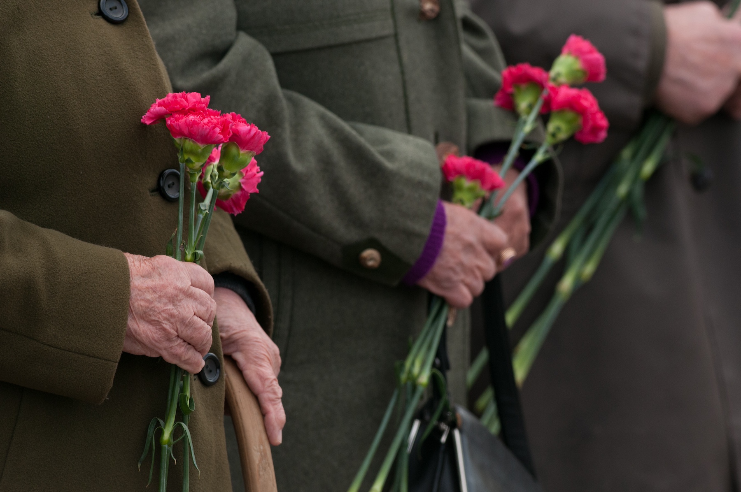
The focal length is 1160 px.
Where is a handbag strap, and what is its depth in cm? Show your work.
Location: (504, 375)
Edges: (488, 281), (533, 476)
Size in pixels = sqrt((533 - 488)**2 + (476 - 281)**2) = 200 px
Actual size ~ 21.4 cm
Distance = focal length * actual size / size in pixels = 1160 * 21.4 / 200 = 124.1 cm
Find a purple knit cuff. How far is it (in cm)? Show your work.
Location: (429, 247)
Edges: (413, 284), (444, 207)
Size in pixels = sqrt((444 - 413)**2 + (284 - 207)**2) = 83 px
Actual size ~ 8.1 cm
Distance = focal length * actual size / size in pixels = 1160 * 8.1 / 83 = 113.2 cm
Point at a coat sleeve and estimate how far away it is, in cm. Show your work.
Location: (236, 263)
Edges: (212, 219), (271, 333)
Size in pixels = sqrt((271 - 212)**2 + (333 - 219)**2) = 128 px
Actual size ~ 10.7 cm
Distance = focal length * actual size / size in pixels = 1160 * 10.7 / 128 = 97.0 cm
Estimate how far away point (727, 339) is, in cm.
156.4
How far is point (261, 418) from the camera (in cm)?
90.4
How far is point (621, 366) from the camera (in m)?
1.530
